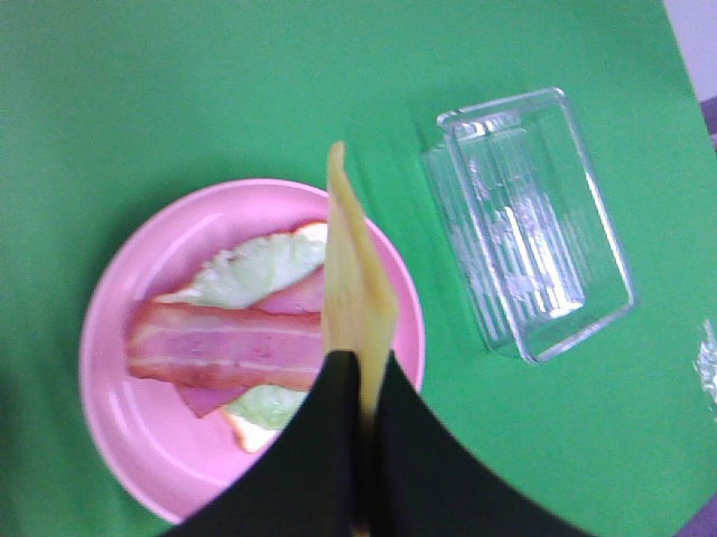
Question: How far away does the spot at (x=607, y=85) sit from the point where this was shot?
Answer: 56.8 cm

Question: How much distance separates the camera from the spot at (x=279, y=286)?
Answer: 33.8 cm

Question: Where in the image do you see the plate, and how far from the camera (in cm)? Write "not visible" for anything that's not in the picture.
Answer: (x=111, y=368), 30.0 cm

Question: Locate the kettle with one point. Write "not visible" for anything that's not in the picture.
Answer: not visible

